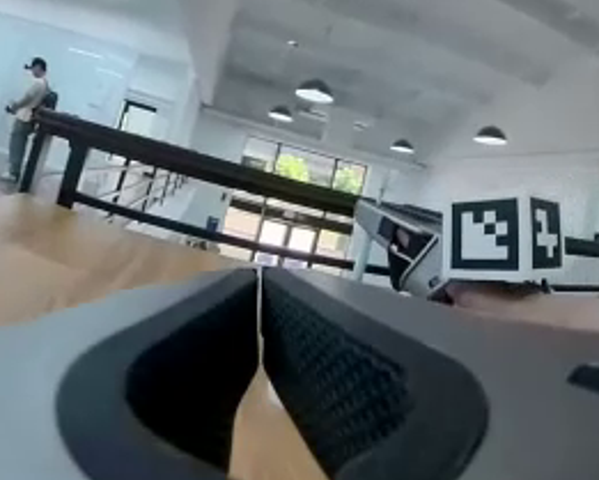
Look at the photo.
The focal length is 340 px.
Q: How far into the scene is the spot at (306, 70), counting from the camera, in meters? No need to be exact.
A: Around 6.41 meters.
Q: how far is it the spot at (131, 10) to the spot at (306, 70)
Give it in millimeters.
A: Looks like 3719 millimeters.
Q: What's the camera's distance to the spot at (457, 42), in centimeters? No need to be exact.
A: The camera is 483 centimeters from the spot at (457, 42).
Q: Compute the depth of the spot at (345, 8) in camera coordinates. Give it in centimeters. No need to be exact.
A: Its depth is about 439 centimeters.
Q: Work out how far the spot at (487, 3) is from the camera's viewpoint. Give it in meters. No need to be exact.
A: 3.74 meters or so.
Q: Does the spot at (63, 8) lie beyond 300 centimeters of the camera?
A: Yes.
